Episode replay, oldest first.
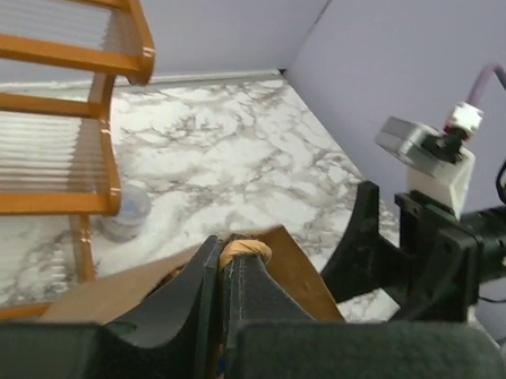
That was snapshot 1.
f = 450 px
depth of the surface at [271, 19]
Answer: 0.893 m
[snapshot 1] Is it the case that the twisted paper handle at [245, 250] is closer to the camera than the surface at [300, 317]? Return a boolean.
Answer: False
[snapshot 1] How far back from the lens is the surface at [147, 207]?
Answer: 0.573 m
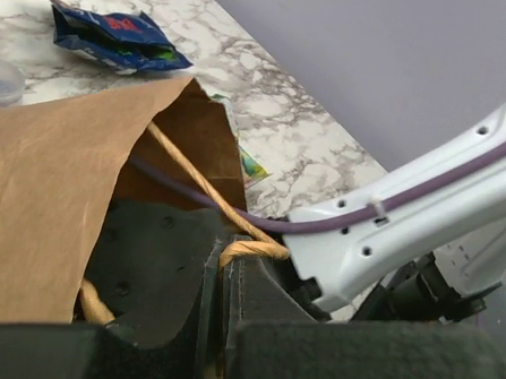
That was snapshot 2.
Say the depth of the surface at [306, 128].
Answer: 0.792 m
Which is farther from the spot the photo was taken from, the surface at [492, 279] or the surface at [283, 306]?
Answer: The surface at [492, 279]
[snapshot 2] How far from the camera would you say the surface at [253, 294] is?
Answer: 0.092 m
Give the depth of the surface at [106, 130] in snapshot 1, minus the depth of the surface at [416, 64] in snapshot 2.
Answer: -0.323 m
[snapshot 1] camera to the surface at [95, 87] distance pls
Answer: 0.457 m
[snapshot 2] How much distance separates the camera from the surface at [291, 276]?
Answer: 0.269 m
